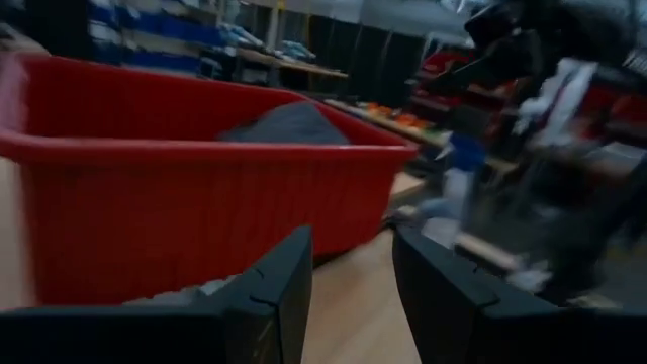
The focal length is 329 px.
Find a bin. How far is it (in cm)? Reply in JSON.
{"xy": [152, 192], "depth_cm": 33.1}
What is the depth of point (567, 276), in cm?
61.9
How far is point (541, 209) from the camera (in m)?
3.286
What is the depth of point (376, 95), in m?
5.201
